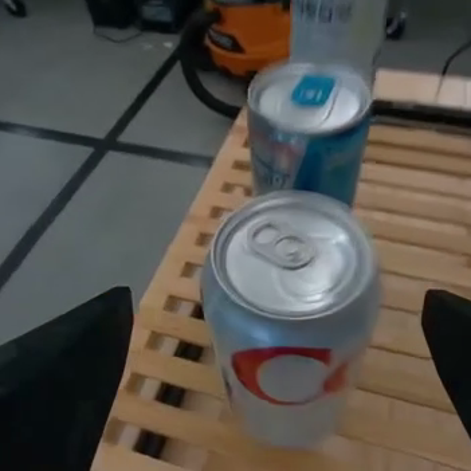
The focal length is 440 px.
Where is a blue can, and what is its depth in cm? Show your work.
Position in the image: (310, 126)
Endpoints: (249, 124), (366, 137)
Span in the image = √((366 − 249)² + (137 − 124)²) = 118 px
Real span ≈ 4.9 cm
Depth = focal length × real span ÷ span in the image = 440 × 4.9 ÷ 118 = 18.3 cm
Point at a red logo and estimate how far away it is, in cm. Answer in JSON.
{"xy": [255, 368], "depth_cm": 14.3}
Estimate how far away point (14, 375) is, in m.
0.06
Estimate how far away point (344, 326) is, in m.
0.14
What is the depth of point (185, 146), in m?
2.02
